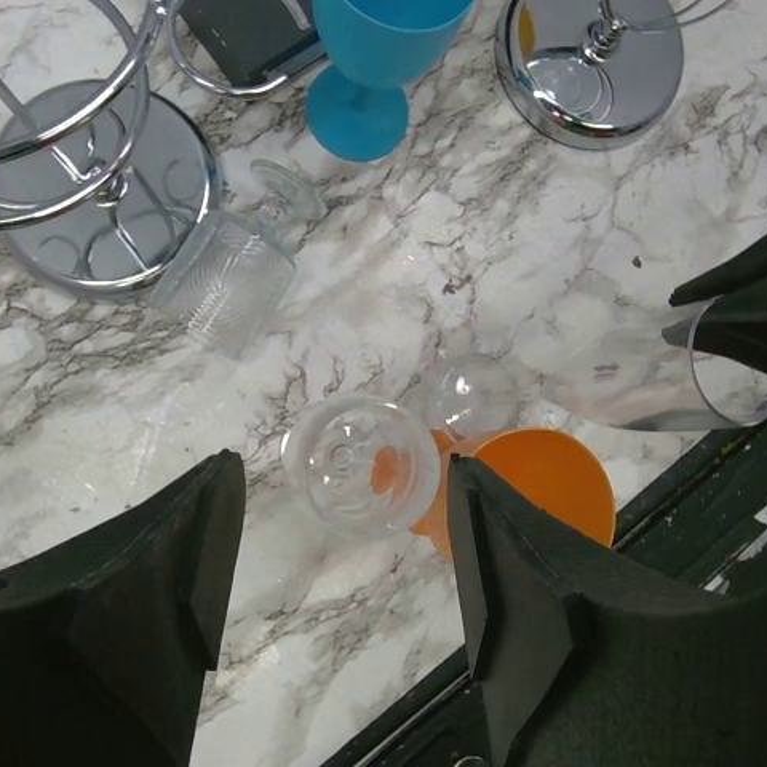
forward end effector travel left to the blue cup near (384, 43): 241 millimeters
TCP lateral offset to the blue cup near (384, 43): 13 millimeters to the right
